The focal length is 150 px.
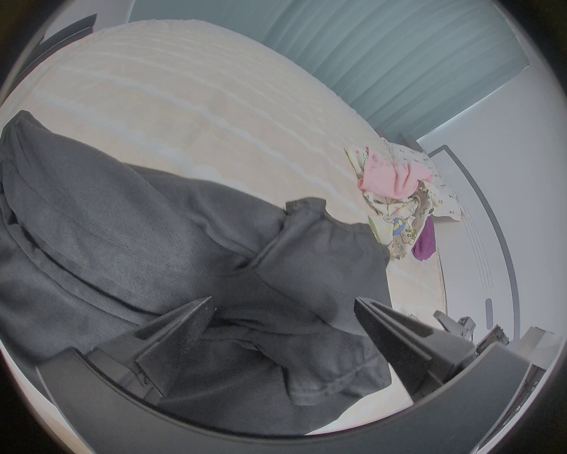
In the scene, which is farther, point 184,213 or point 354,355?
point 354,355

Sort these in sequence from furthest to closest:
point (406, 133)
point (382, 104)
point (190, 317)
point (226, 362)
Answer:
point (406, 133) → point (382, 104) → point (226, 362) → point (190, 317)

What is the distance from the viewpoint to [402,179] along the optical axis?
259 mm

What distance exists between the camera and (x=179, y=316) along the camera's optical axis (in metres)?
0.059

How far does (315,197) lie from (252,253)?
0.376ft

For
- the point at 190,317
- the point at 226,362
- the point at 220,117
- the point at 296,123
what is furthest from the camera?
the point at 296,123

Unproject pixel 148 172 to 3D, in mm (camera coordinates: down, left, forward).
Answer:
(-42, 104, 90)

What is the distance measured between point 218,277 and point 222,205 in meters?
0.055

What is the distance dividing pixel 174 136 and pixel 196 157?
0.118 ft

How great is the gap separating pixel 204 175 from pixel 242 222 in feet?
0.183

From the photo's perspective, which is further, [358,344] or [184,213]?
[358,344]

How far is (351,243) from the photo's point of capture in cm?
18.4

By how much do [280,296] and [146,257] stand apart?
4.03 inches

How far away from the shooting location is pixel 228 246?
109mm

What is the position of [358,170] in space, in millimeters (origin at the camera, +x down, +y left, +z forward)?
(-119, -160, 293)

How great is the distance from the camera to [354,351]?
0.135m

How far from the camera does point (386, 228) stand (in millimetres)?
230

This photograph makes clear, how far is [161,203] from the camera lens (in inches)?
3.59

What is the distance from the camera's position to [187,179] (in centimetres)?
10.7

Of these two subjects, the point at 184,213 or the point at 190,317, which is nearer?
the point at 190,317

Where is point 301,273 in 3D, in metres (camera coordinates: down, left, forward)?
(0.041, -0.016, 0.130)

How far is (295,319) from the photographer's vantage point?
0.386 feet

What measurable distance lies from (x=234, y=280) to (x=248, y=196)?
71mm
